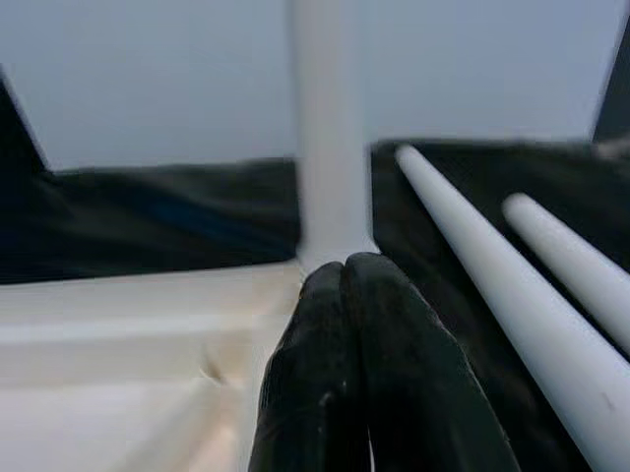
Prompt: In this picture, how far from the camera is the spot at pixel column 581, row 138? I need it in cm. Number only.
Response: 51.2

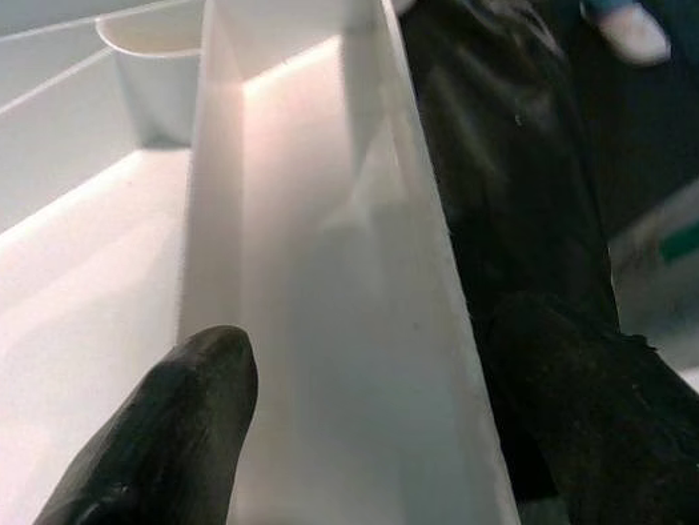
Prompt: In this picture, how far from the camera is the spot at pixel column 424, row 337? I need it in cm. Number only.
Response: 12.5

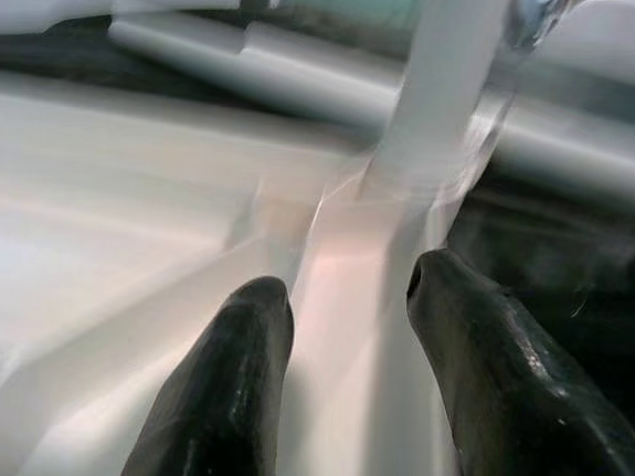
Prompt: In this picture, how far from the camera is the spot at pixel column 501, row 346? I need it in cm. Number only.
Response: 6.6

